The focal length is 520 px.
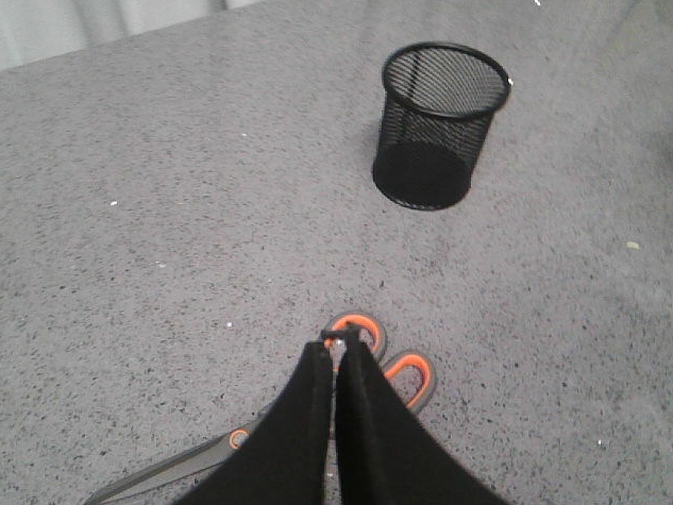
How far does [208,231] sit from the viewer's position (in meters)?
0.383

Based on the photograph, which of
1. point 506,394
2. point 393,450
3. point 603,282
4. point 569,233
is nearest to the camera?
point 393,450

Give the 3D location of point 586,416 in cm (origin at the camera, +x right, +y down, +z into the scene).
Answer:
(14.8, 9.7, 31.9)

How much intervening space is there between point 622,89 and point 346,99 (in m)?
0.283

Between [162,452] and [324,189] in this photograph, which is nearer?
[162,452]

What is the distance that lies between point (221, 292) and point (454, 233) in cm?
17.8

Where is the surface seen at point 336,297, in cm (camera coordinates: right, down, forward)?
(0.0, 3.0, 35.7)

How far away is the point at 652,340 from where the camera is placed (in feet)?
1.158

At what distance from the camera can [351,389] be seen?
92mm

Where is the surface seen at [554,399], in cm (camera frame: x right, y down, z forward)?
(13.2, 8.8, 32.4)

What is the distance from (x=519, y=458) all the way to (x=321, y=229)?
197mm

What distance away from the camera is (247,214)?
395 mm

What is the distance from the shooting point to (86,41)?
1.692 ft

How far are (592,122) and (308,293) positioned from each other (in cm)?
32.9

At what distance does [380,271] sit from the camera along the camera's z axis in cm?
37.2

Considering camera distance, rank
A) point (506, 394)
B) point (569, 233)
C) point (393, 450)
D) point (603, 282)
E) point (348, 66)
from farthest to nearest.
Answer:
point (348, 66) > point (569, 233) > point (603, 282) > point (506, 394) > point (393, 450)

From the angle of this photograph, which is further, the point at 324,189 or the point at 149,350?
the point at 324,189

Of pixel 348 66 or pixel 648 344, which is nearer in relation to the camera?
pixel 648 344

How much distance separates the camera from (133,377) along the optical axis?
1.029 feet

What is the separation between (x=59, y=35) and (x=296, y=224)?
315 millimetres

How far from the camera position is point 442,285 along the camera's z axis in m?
0.369

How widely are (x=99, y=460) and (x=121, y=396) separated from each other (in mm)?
35

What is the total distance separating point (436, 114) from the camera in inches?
13.47
